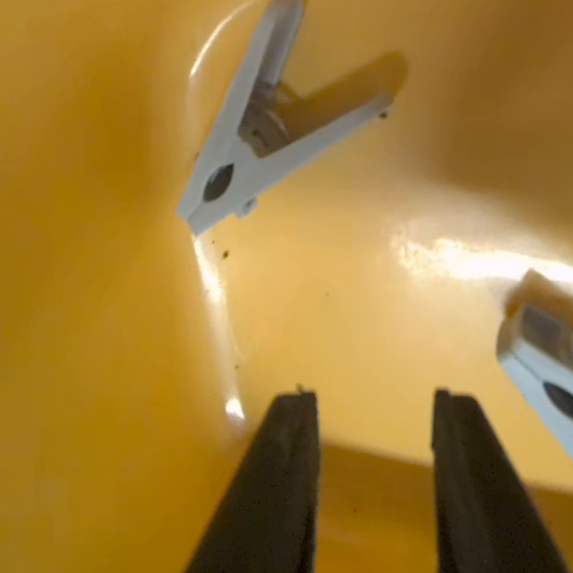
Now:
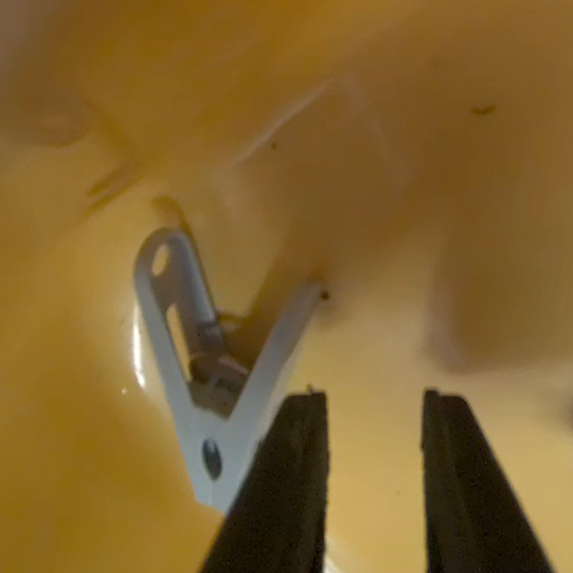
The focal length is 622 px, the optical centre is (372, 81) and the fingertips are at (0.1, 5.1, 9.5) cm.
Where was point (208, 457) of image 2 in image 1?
[216, 180]
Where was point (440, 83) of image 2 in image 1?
out of view
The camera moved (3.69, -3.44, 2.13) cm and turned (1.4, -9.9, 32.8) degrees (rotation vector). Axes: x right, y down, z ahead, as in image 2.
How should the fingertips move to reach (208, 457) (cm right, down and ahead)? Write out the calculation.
In image 1: (216, 180)
Lens distortion: small
With the camera's turn undone = (216, 180) rotated by (-1.4, 9.9, -32.8) degrees = (401, 231)
Parallax in y = 231 - 457 = -226 px
Pixels from centre = 231 - 81 = 150 px
Depth = (focal length × move down - pixels from centre × move ahead) / parallax = (622 × (-3.44) - 150 × 2.13) / (-226) = (-2139.68 - 319.5) / (-226) = -2459.18 / (-226) = 10.9 cm
Right of the camera ≈ -2.9 cm
Down from the camera ≈ 6.2 cm
Offset = (right, down, depth) - fingertips = (-2.9, 6.2, 10.9) - (0.1, 5.1, 9.5) = (-3.0, 1.1, 1.4) cm
Between the fingers? maybe
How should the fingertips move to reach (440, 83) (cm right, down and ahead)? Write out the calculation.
In image 1: out of view, so can't triangulate
Depth by eye ≈ 9.0 cm
Right of the camera = (x - centre x) × depth / focal length = (440 - 372) × 9.0 / 622 = 1.0 cm
Down from the camera = (y - centre y) × depth / focal length = (83 - 81) × 9.0 / 622 = 0.0 cm
Offset = (right, down, depth) - fingertips = (1.0, 0.0, 9.0) - (0.1, 5.1, 9.5) = (0.9, -5.1, -0.5) cm
Between the fingers? no
